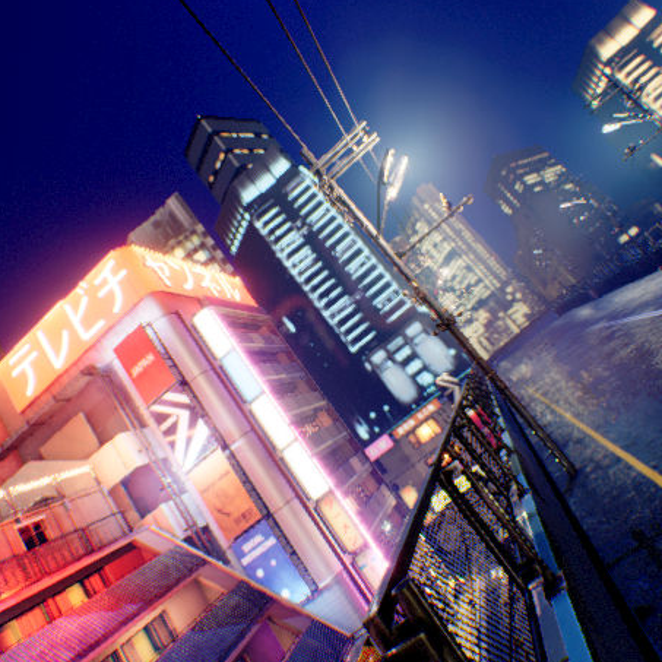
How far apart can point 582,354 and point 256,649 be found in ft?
65.9

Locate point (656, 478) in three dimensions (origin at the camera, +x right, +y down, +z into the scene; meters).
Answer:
(5.00, 2.26, 7.25)

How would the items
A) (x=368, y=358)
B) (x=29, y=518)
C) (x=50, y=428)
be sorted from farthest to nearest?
(x=368, y=358) > (x=50, y=428) > (x=29, y=518)

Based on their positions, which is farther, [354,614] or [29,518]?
[354,614]

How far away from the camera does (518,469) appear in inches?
287

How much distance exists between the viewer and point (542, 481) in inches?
365

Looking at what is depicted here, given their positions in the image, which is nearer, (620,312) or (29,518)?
(29,518)

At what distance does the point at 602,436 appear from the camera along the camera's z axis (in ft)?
34.8

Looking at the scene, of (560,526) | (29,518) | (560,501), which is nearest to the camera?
(560,526)

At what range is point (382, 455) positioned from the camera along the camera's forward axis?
50.2 meters

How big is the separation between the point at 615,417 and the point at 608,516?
4.67m

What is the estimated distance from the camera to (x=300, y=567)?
25896mm

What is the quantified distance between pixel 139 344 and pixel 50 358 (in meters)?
7.84

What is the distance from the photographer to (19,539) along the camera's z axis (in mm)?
19892

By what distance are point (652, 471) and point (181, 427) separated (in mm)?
24411

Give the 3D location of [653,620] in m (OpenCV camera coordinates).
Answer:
(3.24, 2.90, 4.81)

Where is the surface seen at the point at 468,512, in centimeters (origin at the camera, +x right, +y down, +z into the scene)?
(110, 145, 381)

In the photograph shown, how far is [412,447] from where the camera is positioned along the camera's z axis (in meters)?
49.3

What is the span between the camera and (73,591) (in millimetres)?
21068

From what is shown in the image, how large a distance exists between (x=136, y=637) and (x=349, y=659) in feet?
76.2

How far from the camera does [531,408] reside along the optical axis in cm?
1969

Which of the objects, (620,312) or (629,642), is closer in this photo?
(629,642)

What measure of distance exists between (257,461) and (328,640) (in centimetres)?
962
